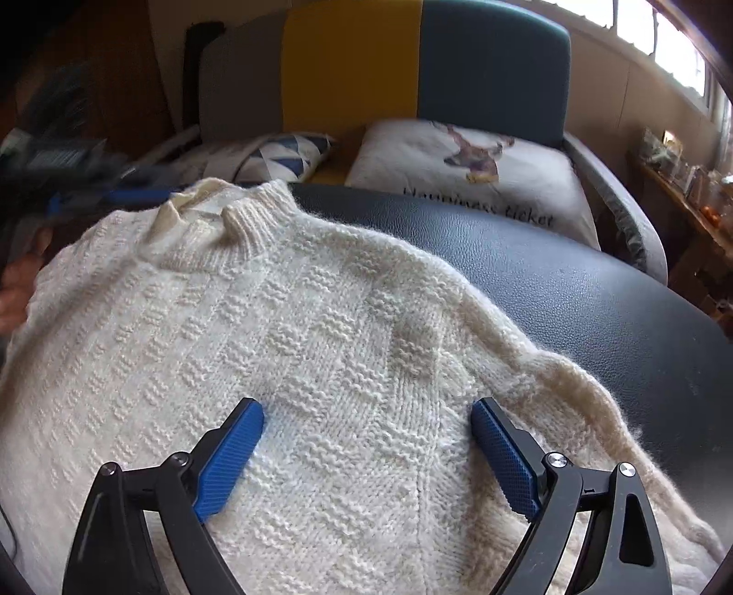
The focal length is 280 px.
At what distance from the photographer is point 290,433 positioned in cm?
10.5

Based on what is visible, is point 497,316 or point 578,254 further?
point 578,254

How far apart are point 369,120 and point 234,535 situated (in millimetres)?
810

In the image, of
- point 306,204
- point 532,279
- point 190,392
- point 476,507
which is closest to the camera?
point 476,507

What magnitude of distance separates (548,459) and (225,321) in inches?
6.14

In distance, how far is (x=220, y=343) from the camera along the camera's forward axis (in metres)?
0.131

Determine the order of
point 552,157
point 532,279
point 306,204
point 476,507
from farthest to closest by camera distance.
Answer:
point 552,157
point 306,204
point 532,279
point 476,507

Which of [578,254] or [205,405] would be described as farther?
[578,254]

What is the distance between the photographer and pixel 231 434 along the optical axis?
0.274 feet

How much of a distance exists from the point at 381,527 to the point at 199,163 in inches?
31.82

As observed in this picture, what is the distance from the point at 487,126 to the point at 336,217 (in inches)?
23.83

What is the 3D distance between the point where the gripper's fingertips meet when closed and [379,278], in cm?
6.0

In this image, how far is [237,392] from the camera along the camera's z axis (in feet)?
0.381

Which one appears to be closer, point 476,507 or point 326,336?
point 476,507

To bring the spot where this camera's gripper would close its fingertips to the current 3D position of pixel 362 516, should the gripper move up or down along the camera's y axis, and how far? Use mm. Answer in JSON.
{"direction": "down", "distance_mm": 36}

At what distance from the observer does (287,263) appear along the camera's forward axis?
0.161 m

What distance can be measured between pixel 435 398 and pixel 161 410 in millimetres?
131

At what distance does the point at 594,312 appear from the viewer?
0.472ft

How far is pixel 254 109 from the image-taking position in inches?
25.61

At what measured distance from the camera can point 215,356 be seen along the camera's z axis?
127 mm

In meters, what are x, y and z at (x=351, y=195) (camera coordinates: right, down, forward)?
(-0.011, -0.105, 0.227)

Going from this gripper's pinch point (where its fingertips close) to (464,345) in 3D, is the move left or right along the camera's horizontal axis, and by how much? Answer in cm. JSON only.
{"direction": "right", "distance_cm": 4.5}

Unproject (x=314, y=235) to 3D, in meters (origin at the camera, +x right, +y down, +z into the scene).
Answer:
(-0.031, -0.052, 0.169)

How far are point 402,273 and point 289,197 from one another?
11.0cm

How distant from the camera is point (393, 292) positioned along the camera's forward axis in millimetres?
141

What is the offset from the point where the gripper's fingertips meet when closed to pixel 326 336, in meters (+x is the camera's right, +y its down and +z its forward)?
(-0.019, -0.028, 0.003)

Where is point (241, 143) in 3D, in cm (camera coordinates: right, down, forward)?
(-33.2, -47.2, 60.3)
